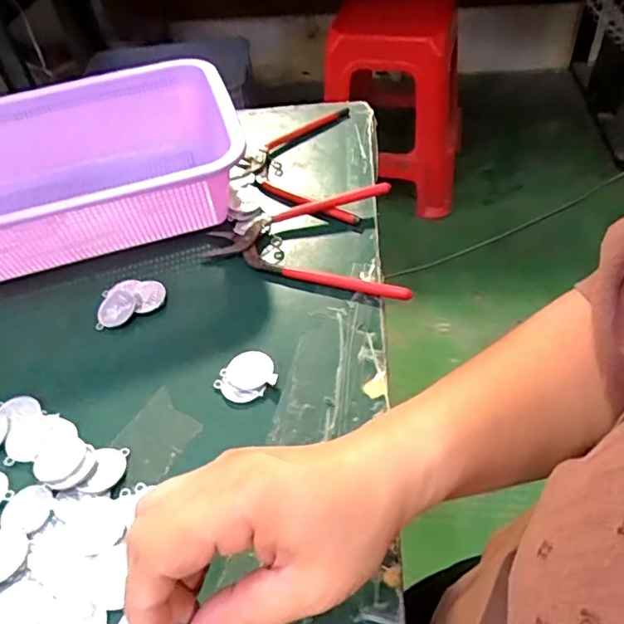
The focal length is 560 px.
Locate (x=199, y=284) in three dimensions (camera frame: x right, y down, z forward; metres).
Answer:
(-0.085, -0.021, 0.421)

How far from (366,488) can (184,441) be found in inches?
5.98

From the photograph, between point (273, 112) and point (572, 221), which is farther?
point (572, 221)

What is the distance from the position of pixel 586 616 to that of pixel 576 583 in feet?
0.034

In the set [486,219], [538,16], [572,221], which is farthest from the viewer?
[538,16]

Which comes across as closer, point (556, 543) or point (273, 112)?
point (556, 543)

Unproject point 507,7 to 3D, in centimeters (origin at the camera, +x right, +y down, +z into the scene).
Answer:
(67.3, -105.0, 191.8)

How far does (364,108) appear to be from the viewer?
0.559 m

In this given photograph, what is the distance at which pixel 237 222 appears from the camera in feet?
1.511

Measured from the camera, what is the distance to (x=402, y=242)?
1.601 metres

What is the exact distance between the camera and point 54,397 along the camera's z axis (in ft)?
1.185

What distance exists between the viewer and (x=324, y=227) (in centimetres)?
45.7

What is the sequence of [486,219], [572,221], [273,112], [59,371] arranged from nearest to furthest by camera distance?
[59,371] < [273,112] < [572,221] < [486,219]

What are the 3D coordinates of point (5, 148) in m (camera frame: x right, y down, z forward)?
(-0.282, -0.150, 0.512)

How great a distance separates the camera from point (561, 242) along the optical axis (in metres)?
1.356

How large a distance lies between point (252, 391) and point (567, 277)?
1.227m

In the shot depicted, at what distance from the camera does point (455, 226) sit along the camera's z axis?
5.187 ft

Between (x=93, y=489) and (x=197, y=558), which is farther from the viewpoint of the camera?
(x=93, y=489)

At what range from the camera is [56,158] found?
53.1 cm

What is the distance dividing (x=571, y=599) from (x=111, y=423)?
26.6 centimetres

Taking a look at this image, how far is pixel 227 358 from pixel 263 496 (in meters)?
0.176

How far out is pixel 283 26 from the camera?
1.743 meters

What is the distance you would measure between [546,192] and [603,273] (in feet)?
4.896
